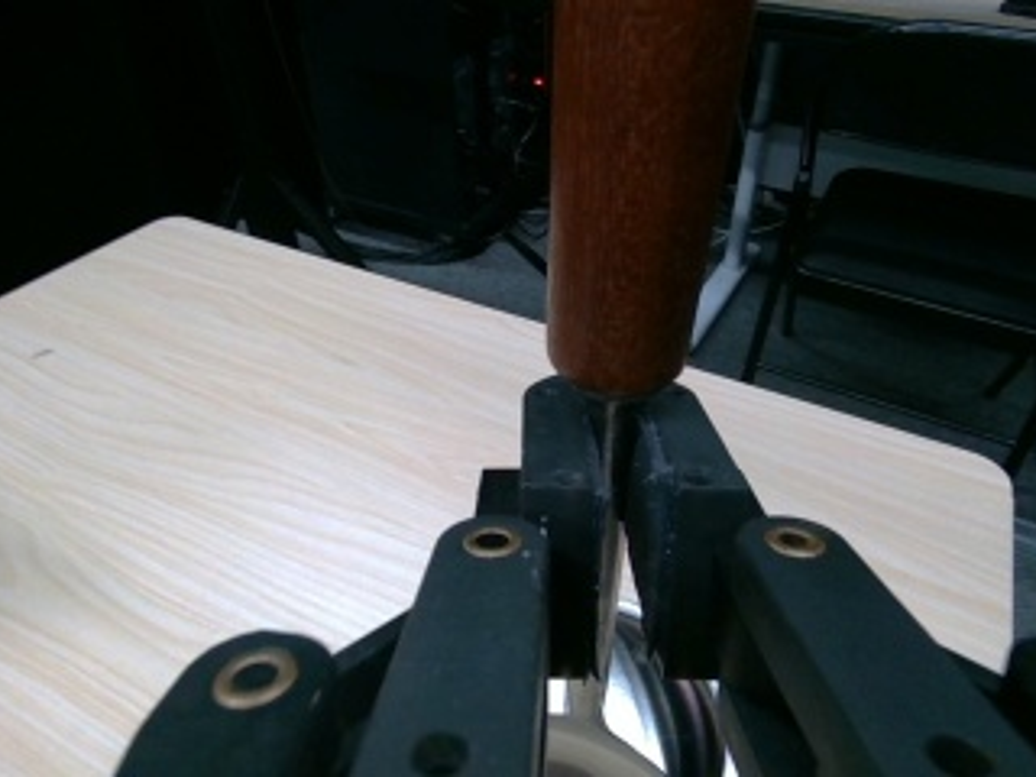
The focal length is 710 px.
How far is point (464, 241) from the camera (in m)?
1.73
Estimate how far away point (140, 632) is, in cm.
37.3
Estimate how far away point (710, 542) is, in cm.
7.8
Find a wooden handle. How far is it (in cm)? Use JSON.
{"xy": [645, 53], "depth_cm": 6.6}
